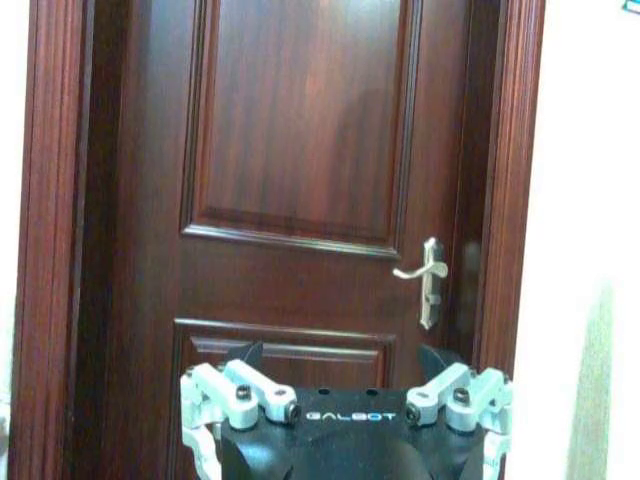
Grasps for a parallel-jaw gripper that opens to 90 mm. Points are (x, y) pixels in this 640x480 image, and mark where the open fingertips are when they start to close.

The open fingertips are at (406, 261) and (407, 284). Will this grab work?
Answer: Yes

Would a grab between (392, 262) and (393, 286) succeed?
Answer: No

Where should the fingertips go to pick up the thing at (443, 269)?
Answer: [[416, 259], [416, 280]]

